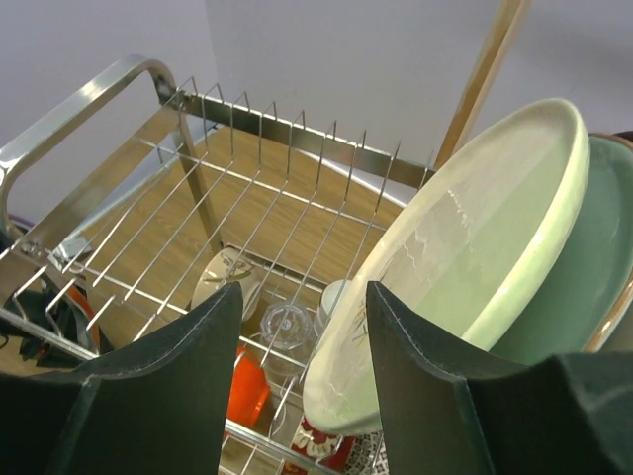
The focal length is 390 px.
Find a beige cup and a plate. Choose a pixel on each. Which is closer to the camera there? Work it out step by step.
Beige cup: pixel (242, 272), depth ≈ 53.5 cm
Plate: pixel (458, 241), depth ≈ 22.3 cm
Comparison: 22.3 < 53.5
Closer to the camera: plate
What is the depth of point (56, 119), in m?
0.276
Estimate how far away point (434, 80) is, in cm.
59.5
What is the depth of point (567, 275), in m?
0.172
